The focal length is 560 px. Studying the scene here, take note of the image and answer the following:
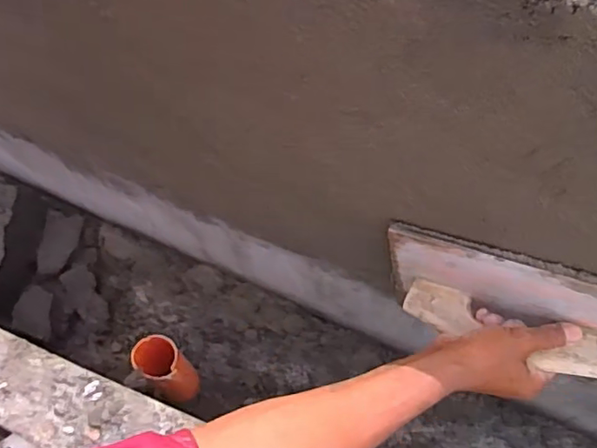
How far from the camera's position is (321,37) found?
1.218ft

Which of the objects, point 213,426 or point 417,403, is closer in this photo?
point 213,426

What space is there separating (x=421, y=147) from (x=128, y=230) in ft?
2.12

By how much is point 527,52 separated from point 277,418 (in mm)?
281

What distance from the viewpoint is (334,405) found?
15.84 inches

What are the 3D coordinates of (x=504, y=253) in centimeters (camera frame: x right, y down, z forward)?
(17.9, 2.6, 47.4)

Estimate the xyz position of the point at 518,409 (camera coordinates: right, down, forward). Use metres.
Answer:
(0.332, 0.279, 0.808)

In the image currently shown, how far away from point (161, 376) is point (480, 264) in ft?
1.38

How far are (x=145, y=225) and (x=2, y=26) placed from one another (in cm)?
37.9

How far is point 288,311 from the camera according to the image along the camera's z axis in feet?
2.87

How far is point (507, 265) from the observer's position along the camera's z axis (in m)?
0.47

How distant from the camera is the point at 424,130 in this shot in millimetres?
400

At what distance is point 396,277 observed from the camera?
0.59 metres

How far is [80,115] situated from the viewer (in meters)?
0.64

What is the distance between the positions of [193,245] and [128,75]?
385mm

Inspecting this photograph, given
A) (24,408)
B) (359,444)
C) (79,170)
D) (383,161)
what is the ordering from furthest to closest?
(79,170)
(24,408)
(383,161)
(359,444)

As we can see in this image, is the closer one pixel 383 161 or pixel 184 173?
pixel 383 161

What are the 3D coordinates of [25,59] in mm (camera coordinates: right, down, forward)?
(-271, -163, 590)

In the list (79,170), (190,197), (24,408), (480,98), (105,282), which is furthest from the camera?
(105,282)

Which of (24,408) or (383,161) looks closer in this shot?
(383,161)

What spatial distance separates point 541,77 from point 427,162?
124 millimetres

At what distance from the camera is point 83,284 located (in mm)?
910

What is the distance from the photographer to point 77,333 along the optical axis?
90.6 cm
